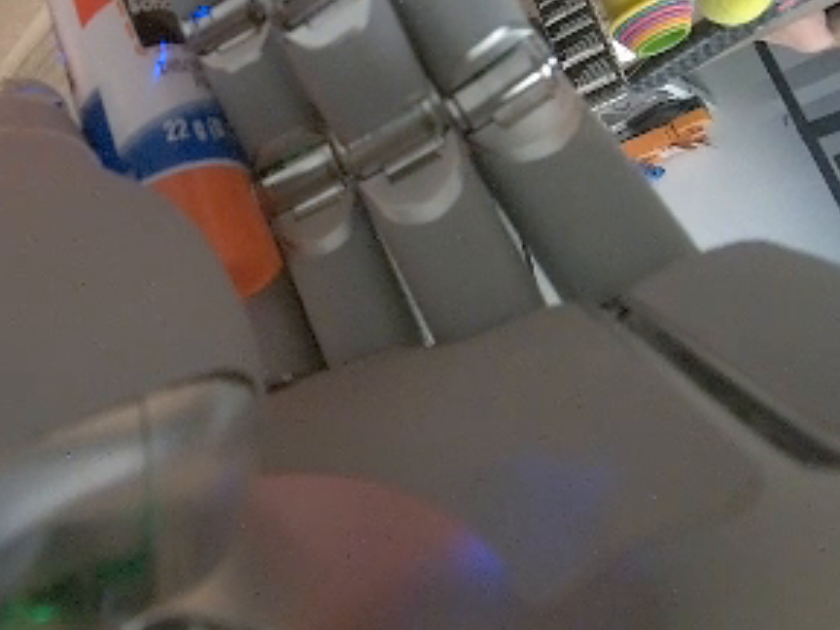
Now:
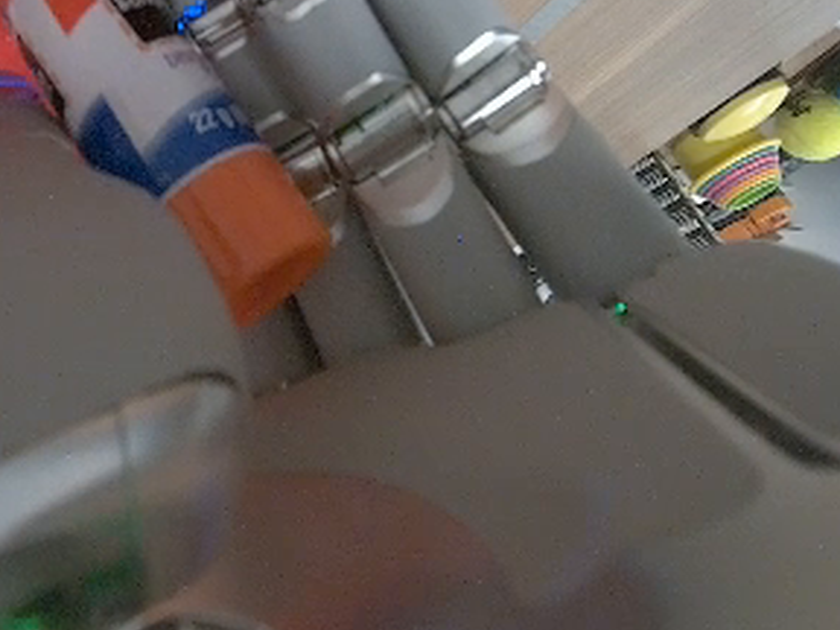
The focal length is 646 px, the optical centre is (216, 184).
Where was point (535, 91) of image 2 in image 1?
moved
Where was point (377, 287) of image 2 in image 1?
moved
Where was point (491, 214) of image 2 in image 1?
moved
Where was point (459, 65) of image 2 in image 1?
moved
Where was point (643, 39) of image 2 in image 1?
out of view
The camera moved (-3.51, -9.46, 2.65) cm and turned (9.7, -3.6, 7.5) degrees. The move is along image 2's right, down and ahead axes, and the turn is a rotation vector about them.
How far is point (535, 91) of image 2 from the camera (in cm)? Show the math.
In image 1: it moved, so can't triangulate
Depth ≈ 8.4 cm
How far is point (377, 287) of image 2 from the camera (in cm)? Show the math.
In image 1: it moved, so can't triangulate
Depth ≈ 9.3 cm
